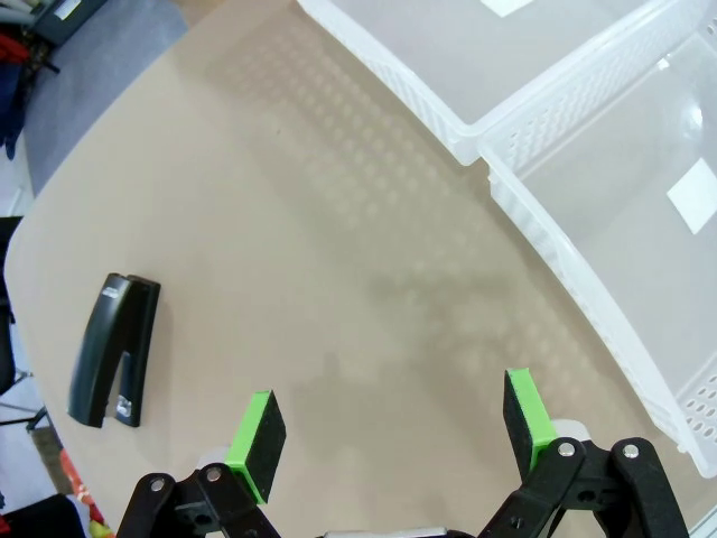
the black stapler at (113, 351) distance from viewpoint ... 24.7 cm
the spot at pixel (133, 516) depth (from camera) ... 7.5 cm
camera-to-spot at pixel (673, 447) distance ... 19.8 cm
viewer distance to the spot at pixel (401, 467) ... 23.8 cm
measured distance the spot at pixel (582, 376) to the spot at pixel (673, 447) ... 9.7 cm
